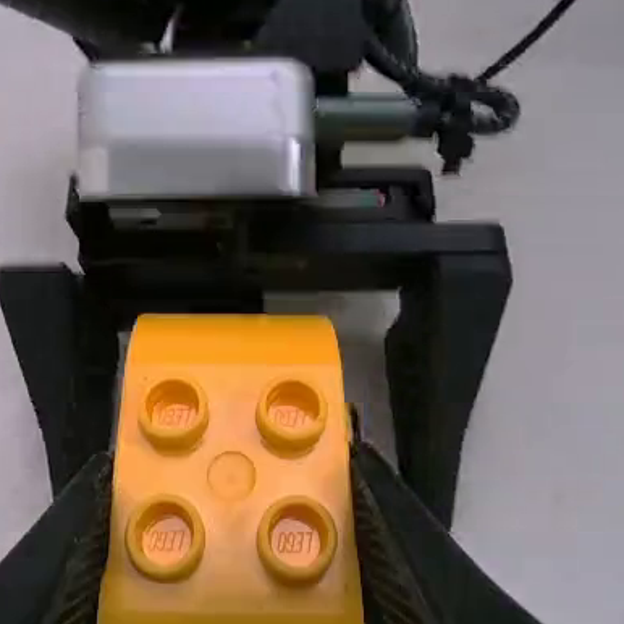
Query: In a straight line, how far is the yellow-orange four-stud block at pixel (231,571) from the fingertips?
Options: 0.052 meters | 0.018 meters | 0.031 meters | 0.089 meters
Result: 0.018 meters
